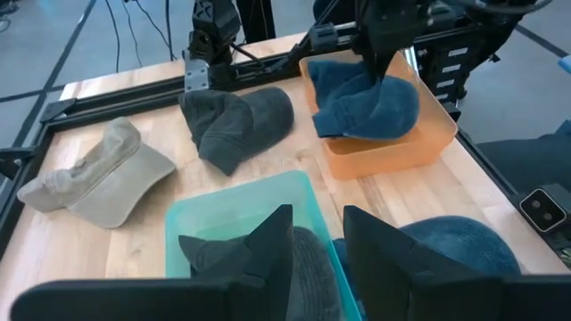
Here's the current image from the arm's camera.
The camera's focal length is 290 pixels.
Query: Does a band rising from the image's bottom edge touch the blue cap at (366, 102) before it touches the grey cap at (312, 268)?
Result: no
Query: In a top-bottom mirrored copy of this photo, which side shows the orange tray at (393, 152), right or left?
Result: right
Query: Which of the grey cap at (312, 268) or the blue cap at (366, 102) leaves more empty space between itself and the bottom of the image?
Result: the blue cap
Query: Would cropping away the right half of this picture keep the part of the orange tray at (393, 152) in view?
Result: no
